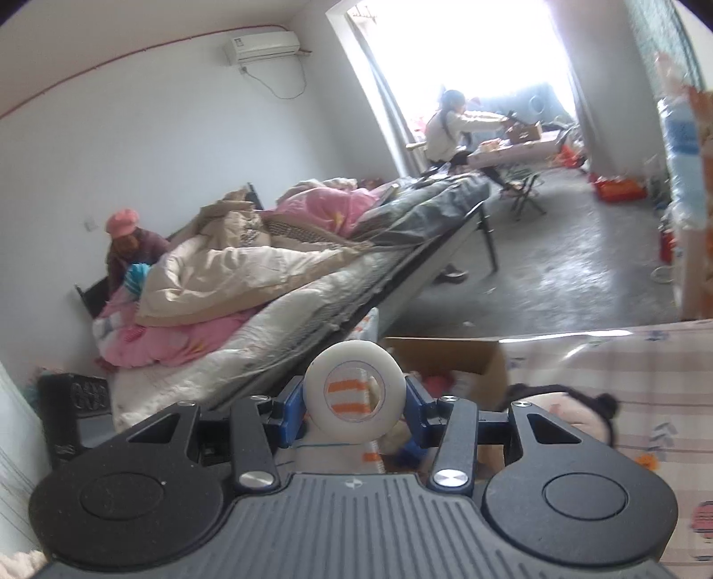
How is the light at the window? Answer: Very bright and overexposed
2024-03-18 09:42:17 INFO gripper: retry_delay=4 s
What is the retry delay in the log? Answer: 4 s
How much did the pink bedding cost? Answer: I can't tell its price from the photo.
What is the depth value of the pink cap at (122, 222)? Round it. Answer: It's about 1.4 m away.
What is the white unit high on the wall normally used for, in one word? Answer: Cooling
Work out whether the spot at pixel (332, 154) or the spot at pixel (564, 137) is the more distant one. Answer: It would be the spot at pixel (332, 154).
